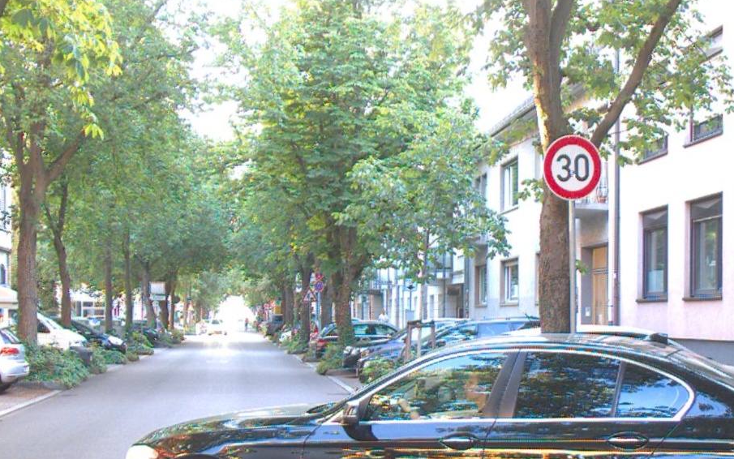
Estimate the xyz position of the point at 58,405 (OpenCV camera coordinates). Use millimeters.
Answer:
(-5965, 3255, 25414)

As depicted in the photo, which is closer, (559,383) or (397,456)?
(397,456)

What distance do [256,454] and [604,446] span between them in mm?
2089

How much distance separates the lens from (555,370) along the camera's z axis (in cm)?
886

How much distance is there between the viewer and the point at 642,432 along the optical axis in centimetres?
722

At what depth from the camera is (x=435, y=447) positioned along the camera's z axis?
7572mm

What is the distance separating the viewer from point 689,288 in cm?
2674

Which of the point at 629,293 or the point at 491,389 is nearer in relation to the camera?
the point at 491,389

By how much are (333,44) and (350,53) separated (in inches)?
21.8

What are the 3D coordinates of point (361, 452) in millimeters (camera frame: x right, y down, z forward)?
(-34, 1252, 7666)

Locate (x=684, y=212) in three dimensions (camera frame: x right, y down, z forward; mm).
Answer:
(6577, -327, 26921)

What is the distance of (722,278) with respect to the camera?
25.3 metres

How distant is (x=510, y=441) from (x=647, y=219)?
23.1 metres

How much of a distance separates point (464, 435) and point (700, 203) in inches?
779

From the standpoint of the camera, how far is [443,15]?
14.2 metres

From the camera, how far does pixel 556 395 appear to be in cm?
803

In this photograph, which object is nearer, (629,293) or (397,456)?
(397,456)

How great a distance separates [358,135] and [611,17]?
21012mm

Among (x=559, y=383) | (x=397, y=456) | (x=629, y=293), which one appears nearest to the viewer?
(x=397, y=456)

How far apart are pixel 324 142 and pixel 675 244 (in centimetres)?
1353

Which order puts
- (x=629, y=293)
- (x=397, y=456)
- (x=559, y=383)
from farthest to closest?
(x=629, y=293), (x=559, y=383), (x=397, y=456)

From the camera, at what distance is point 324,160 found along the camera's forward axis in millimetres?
36802

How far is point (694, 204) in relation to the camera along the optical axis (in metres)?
26.7
